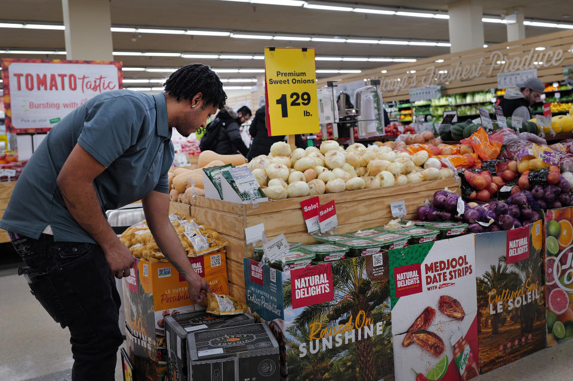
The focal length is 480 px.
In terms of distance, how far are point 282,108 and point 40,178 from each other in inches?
62.1

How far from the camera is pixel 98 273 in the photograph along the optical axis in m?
1.63

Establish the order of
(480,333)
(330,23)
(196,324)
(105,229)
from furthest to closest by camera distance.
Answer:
(330,23)
(480,333)
(196,324)
(105,229)

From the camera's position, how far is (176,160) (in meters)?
6.89

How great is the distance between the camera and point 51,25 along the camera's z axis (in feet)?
37.4

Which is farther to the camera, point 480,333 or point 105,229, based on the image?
point 480,333

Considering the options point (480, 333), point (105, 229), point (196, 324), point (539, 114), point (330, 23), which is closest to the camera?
point (105, 229)

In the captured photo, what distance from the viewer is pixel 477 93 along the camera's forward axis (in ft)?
40.0

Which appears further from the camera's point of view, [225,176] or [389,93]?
[389,93]

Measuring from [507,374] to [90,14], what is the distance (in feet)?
24.4

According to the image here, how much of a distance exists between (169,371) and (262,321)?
0.45 m

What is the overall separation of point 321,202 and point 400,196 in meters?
0.54

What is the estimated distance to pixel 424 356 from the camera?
220 cm

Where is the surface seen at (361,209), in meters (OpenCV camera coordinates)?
(0.39, 0.10, 2.49)

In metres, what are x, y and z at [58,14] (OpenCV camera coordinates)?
(-4.98, -3.86, 10.54)

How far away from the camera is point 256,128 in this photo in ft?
18.8

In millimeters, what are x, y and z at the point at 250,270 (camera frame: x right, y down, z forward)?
(-157, 348, 2096)

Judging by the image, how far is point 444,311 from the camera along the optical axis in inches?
89.0

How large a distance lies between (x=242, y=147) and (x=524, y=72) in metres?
6.44

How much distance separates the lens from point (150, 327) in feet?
7.02

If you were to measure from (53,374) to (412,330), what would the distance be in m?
1.99

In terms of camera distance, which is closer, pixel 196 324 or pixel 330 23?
pixel 196 324

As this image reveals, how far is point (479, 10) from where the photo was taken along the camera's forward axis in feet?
39.4
